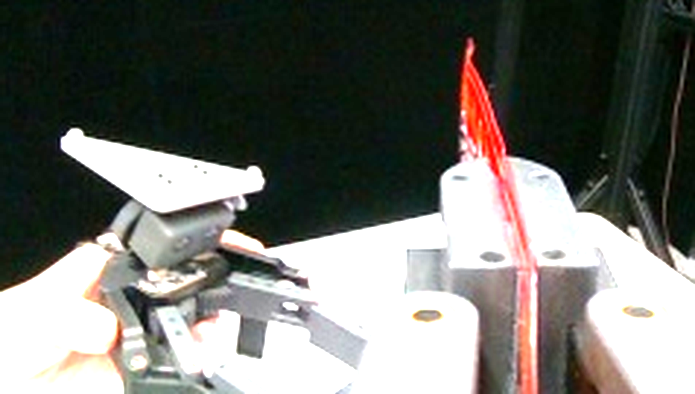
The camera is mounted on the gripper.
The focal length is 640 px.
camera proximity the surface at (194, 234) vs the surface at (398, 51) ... The surface at (194, 234)
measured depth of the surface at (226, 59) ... 1.255m
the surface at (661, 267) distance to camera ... 0.644m
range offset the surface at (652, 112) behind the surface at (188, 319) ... 1.163m
